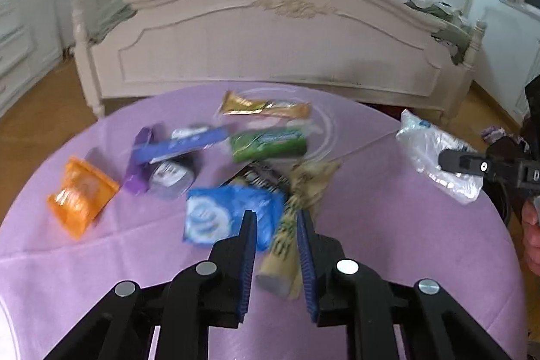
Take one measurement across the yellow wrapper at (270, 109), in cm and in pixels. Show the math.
Real span ≈ 11.2 cm
Edge pixels: (223, 102), (309, 115)
Apparent span = √((309 − 223)² + (115 − 102)²) = 87 px
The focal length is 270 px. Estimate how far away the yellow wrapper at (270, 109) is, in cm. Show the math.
Depth = focal length × real span ÷ apparent span = 270 × 11.2 ÷ 87 = 34.8 cm
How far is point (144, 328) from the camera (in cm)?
6.1
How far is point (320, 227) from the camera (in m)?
0.23
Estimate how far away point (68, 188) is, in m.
0.19
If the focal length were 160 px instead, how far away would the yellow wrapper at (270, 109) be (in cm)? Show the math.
Depth = focal length × real span ÷ apparent span = 160 × 11.2 ÷ 87 = 20.6 cm
